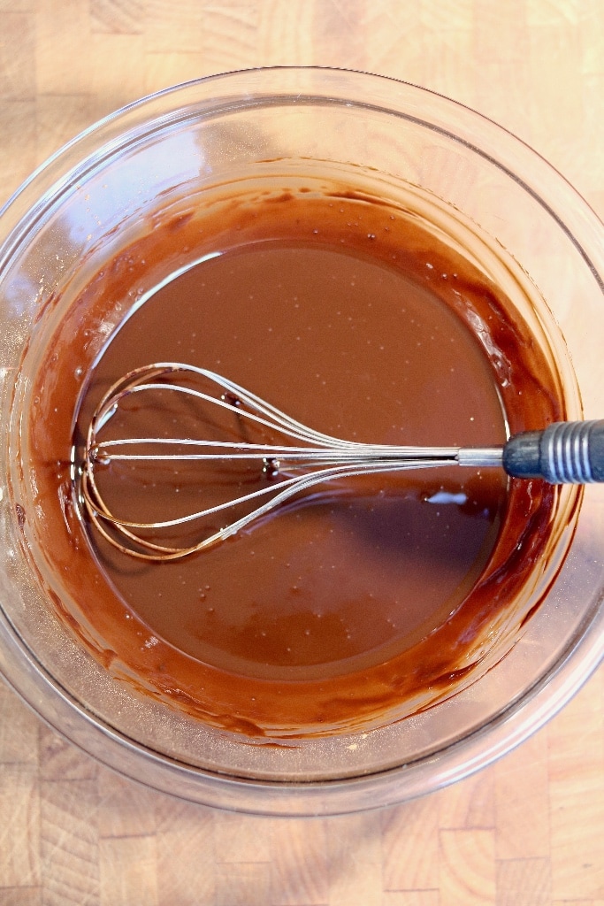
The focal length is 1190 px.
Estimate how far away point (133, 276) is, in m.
0.382
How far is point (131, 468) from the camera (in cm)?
37.3
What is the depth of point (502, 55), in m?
0.375
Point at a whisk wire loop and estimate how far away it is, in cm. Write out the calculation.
Pixel: (271, 456)
Opposite edges: (83, 464), (500, 449)
Size in the image = √((500 - 83)² + (464 - 449)²) = 417 px
True size ≈ 13.0 cm
Distance = focal length × true size / size in the image = 1190 × 13.0 / 417 = 37.1 cm
